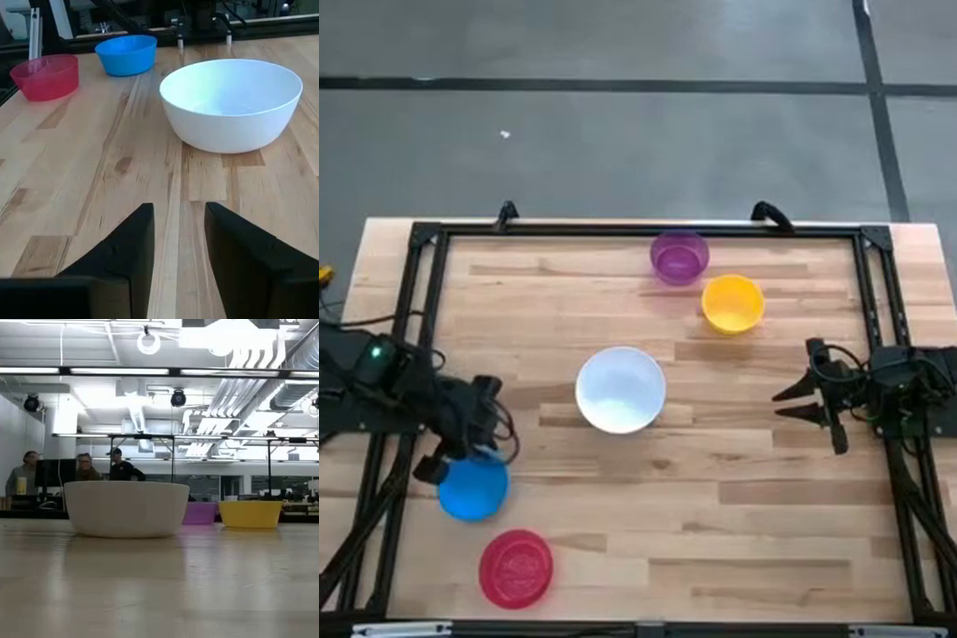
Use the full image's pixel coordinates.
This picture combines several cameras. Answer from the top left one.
the white bowl seen at 233,102 real width:
13.6 cm
